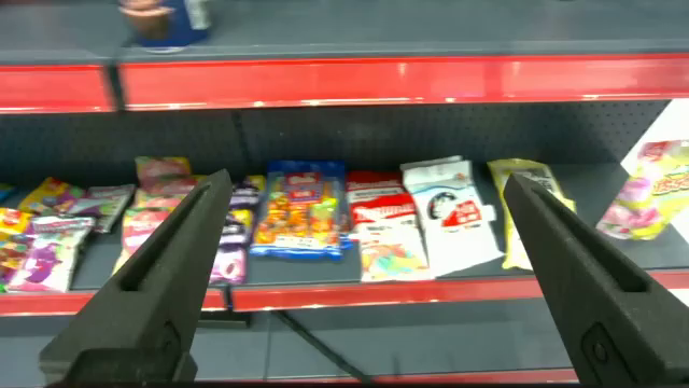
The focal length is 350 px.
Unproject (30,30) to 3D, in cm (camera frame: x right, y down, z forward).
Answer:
(-31.5, -17.0, 35.4)

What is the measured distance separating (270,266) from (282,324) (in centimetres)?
38.1

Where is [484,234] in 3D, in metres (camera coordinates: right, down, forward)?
(0.257, 0.063, 0.642)

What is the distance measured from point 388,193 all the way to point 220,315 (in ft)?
1.848

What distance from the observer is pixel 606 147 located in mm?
784

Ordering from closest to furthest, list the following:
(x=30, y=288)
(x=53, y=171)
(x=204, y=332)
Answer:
(x=30, y=288) < (x=53, y=171) < (x=204, y=332)

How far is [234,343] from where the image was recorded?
0.904 m

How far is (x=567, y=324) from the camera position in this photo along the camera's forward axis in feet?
0.303

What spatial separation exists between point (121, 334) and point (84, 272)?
0.712 meters

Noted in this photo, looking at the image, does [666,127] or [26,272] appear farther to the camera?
[666,127]

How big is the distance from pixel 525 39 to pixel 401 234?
0.379 meters

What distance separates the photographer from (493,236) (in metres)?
0.661

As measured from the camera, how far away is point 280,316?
943 mm

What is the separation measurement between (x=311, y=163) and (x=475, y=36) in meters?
0.473

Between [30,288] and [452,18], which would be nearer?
[452,18]

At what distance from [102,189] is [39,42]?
1.602 ft

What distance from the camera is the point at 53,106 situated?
0.314 m

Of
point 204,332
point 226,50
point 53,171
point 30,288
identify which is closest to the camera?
point 226,50

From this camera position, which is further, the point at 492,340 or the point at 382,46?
the point at 492,340

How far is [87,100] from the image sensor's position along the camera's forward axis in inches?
12.39

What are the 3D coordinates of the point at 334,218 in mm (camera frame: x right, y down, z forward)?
(-18, 34, 663)

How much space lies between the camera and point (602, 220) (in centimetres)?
67.7

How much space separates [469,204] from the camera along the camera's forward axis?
66.4cm
